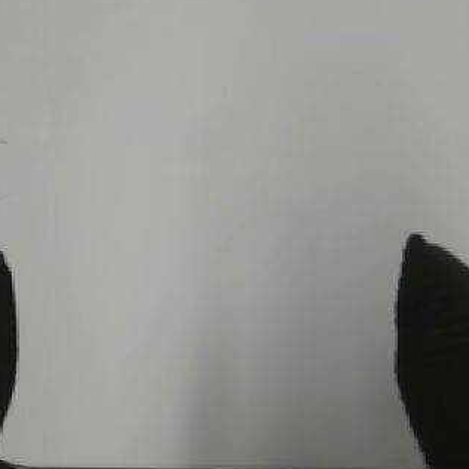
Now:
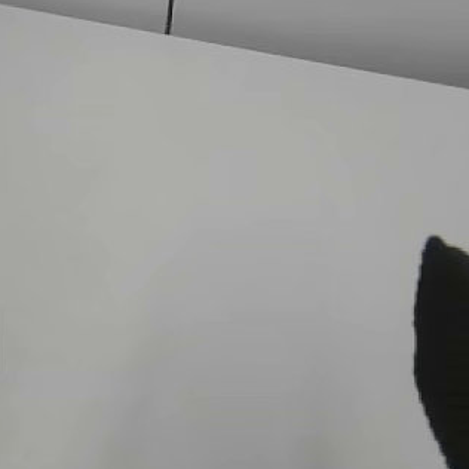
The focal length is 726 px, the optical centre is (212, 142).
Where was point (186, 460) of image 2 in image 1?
[225, 53]
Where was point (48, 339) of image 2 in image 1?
out of view
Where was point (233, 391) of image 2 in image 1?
[255, 4]
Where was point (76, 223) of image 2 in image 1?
out of view
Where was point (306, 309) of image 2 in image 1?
out of view
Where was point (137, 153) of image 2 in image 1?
out of view
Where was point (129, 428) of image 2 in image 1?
[180, 41]
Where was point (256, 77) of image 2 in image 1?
out of view
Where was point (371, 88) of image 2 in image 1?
out of view
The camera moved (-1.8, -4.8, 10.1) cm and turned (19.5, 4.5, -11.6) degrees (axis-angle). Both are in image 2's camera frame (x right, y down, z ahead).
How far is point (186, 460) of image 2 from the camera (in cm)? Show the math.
Same point in image 1: (225, 53)
Lens distortion: small
Corrected for the turn = (225, 53) rotated by (-19.5, -4.5, 11.6) degrees = (160, 300)
Parallax in y = 300 - 460 = -160 px
Pixels from centre = 300 - 142 = 158 px
Depth = (focal length * move down - pixels from centre * move ahead) / parallax = (726 * (-4.8) - 158 * 10.1) / (-160) = (-3484.8 - 1595.8) / (-160) = -5080.6 / (-160) = 31.8 cm
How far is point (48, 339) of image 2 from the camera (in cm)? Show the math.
Same point in image 1: out of view, so can't triangulate
Depth by eye ≈ 36.1 cm
